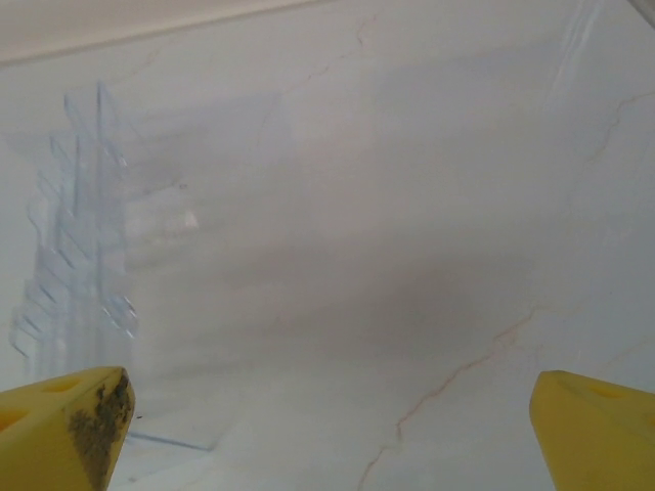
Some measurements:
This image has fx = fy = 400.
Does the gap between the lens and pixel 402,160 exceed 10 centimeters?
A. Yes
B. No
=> A
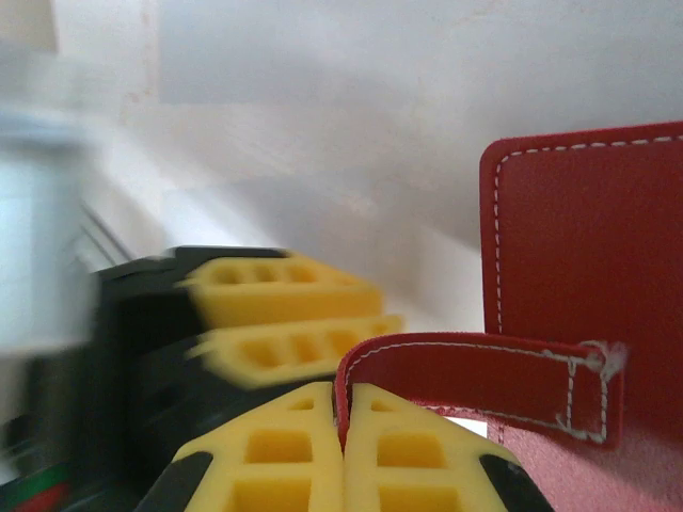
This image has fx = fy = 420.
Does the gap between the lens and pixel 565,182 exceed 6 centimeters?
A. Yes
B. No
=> A
